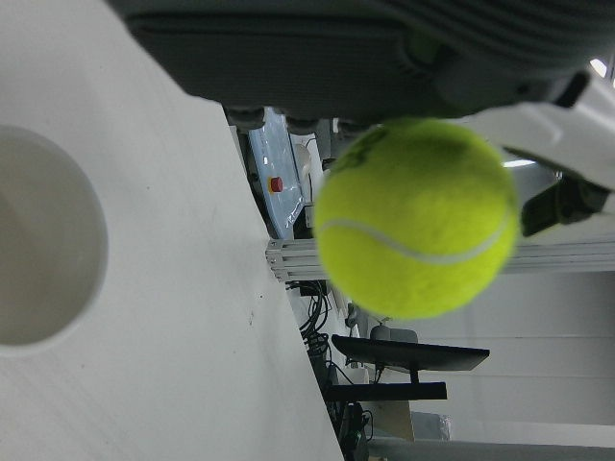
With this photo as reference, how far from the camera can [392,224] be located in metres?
0.16

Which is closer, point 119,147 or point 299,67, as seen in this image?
point 299,67

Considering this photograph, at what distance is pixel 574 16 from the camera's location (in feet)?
0.20

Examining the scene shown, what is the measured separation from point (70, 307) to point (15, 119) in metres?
0.15

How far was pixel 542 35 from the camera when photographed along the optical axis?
0.06 metres

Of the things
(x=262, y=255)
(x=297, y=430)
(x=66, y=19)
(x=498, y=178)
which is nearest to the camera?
(x=498, y=178)

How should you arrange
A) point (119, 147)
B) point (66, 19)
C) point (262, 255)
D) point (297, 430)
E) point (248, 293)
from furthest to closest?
point (297, 430), point (262, 255), point (248, 293), point (119, 147), point (66, 19)

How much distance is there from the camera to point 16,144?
196 millimetres

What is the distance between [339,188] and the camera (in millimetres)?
175

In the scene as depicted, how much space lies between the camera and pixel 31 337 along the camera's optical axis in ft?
0.63

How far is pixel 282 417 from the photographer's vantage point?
71.3 centimetres

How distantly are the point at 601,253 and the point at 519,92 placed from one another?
1.943 feet

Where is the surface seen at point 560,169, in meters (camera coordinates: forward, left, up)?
(0.164, -0.093, 0.022)

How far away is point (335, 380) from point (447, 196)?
1192 millimetres

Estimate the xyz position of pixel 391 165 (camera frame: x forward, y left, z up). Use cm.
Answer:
(16.4, -3.1, 2.3)

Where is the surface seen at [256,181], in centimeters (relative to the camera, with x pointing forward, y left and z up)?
(84.3, 10.0, 8.9)

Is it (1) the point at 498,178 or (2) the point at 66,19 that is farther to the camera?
(2) the point at 66,19

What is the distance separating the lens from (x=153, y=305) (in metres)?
0.41

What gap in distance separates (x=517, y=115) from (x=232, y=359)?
1.608ft

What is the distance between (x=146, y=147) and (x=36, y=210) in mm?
191

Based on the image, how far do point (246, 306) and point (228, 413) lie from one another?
136 mm

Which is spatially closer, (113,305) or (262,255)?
(113,305)

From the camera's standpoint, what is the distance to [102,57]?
0.36 meters
